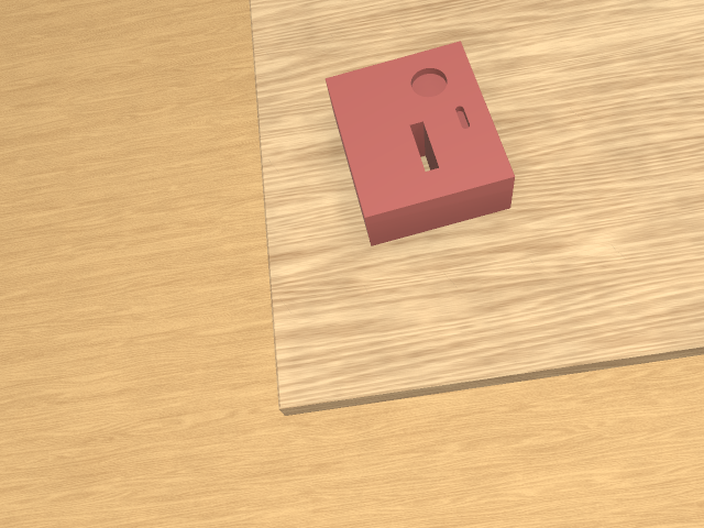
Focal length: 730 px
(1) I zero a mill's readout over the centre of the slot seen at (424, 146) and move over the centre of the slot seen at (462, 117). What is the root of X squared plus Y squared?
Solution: 0.05 meters
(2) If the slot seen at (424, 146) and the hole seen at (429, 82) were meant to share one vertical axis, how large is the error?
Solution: 0.07 meters
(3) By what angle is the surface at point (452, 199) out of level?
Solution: 89°
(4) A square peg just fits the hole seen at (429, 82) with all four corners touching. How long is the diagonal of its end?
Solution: 0.03 meters
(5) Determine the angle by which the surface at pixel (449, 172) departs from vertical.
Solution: 90°
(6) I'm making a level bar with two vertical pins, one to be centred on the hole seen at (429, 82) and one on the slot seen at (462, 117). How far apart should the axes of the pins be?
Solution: 0.05 meters
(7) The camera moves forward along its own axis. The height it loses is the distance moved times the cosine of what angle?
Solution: 26°
